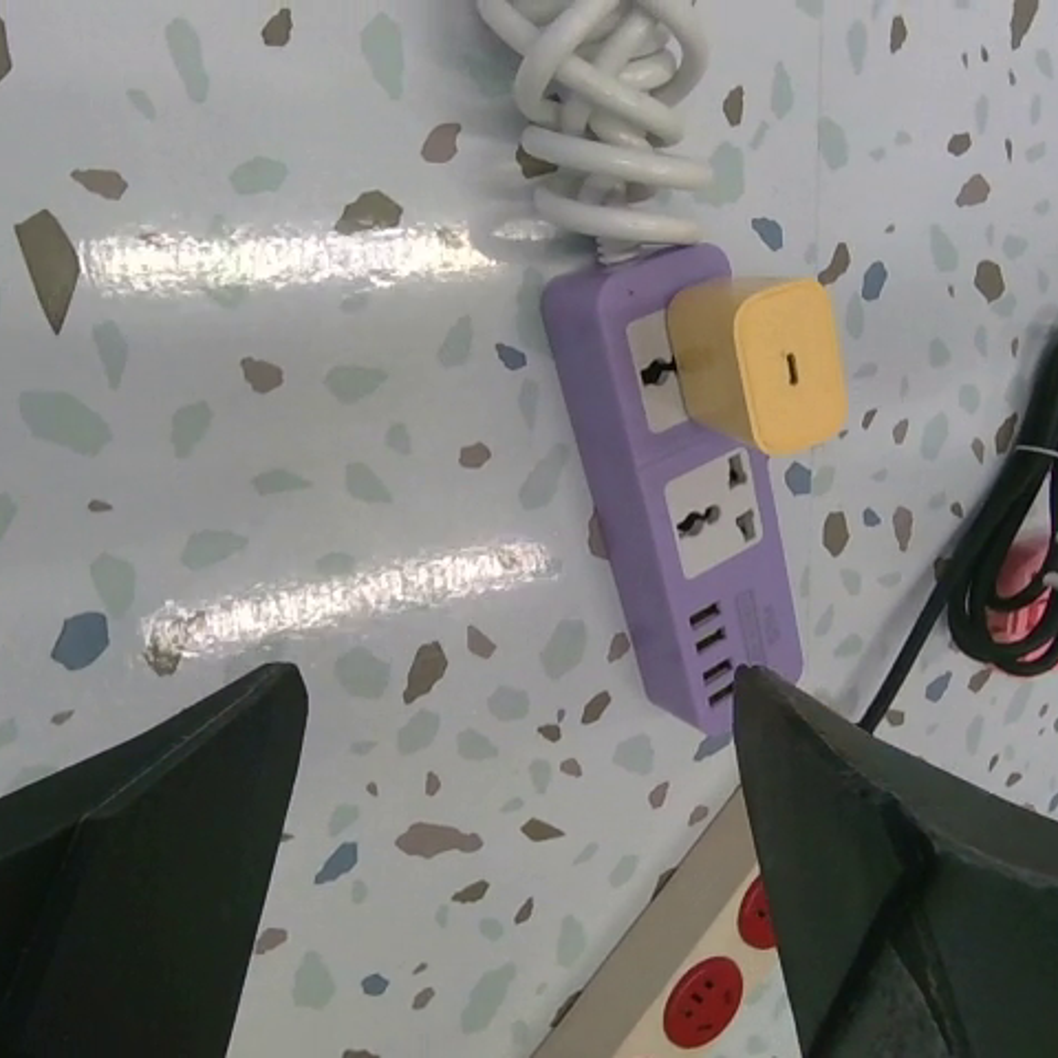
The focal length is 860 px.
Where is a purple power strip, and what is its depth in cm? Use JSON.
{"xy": [697, 627], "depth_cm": 28.0}
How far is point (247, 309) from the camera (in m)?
0.221
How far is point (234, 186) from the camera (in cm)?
21.3
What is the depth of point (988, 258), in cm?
36.1
